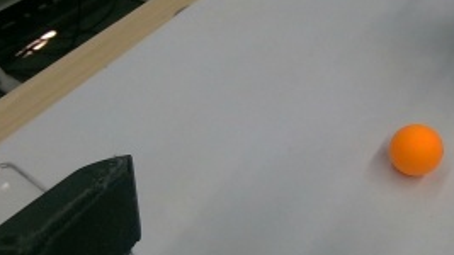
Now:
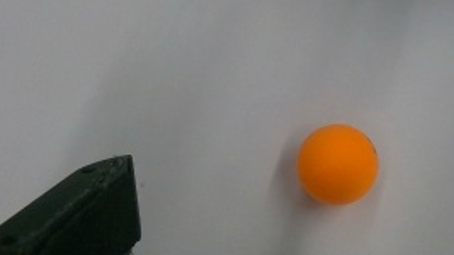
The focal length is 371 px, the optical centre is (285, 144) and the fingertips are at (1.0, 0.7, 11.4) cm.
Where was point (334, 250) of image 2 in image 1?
[405, 210]
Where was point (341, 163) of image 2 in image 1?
[417, 144]
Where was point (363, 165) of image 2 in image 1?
[432, 149]
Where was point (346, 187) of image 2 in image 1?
[419, 158]
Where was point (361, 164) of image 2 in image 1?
[431, 147]
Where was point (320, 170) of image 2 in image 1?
[402, 150]
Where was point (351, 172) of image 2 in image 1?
[423, 152]
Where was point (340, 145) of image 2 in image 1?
[417, 135]
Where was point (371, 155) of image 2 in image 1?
[439, 143]
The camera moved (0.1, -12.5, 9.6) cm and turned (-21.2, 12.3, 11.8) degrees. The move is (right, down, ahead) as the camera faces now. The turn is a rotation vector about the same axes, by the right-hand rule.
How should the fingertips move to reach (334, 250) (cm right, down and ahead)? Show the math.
Match in image 1: (405, 210)
Lens distortion: small
Without the rotation = (405, 210) rotated by (21.2, -12.3, -11.8) degrees = (319, 54)
Parallax in y = 54 - 250 = -196 px
Pixels from centre = 54 - 144 = -90 px
Depth = (focal length · move down - pixels from centre · move ahead) / parallax = (371 · (-12.5) - (-90) · 9.6) / (-196) = (-4637.5 - (-864)) / (-196) = -3773.5 / (-196) = 19.3 cm
Right of the camera = (x - centre x) · depth / focal length = (334 - 285) · 19.3 / 371 = 2.5 cm
Down from the camera = (y - centre y) · depth / focal length = (250 - 144) · 19.3 / 371 = 5.5 cm
From the fingertips = (right, down, depth) - fingertips = (2.5, 5.5, 19.3) - (1.0, 0.7, 11.4) = (1.5, 4.8, 7.9) cm
Between the fingers? no
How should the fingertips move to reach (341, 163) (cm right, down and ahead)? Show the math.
Match in image 1: (417, 144)
Lens distortion: small
Without the rotation = (417, 144) rotated by (21.2, -12.3, -11.8) degrees = (322, -16)
Parallax in y = -16 - 163 = -179 px
Pixels from centre = -16 - 144 = -160 px
Depth = (focal length · move down - pixels from centre · move ahead) / parallax = (371 · (-12.5) - (-160) · 9.6) / (-179) = (-4637.5 - (-1536)) / (-179) = -3101.5 / (-179) = 17.3 cm
Right of the camera = (x - centre x) · depth / focal length = (341 - 285) · 17.3 / 371 = 2.6 cm
Down from the camera = (y - centre y) · depth / focal length = (163 - 144) · 17.3 / 371 = 0.9 cm
From the fingertips = (right, down, depth) - fingertips = (2.6, 0.9, 17.3) - (1.0, 0.7, 11.4) = (1.6, 0.2, 5.9) cm
Between the fingers? no
